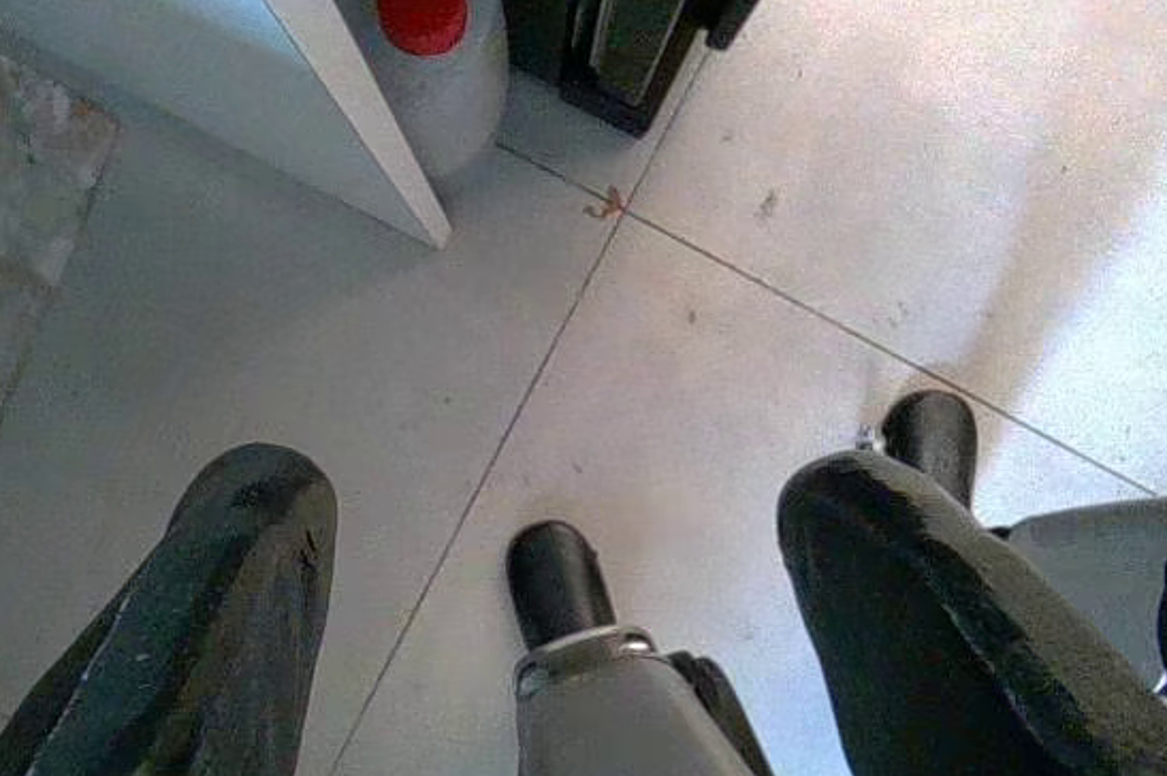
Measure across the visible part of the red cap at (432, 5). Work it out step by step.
True span ≈ 4.1 cm
Endpoints: (376, 5), (468, 5)
Apparent span = 468 - 376 = 92 px
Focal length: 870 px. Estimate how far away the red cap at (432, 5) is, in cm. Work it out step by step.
Distance from the camera = focal length · true span / apparent span = 870 · 4.1 / 92 = 38.8 cm
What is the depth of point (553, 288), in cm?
62.6
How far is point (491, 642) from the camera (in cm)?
65.2
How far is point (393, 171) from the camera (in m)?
0.383
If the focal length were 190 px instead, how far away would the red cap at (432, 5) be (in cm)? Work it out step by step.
Distance from the camera = focal length · true span / apparent span = 190 · 4.1 / 92 = 8.5 cm
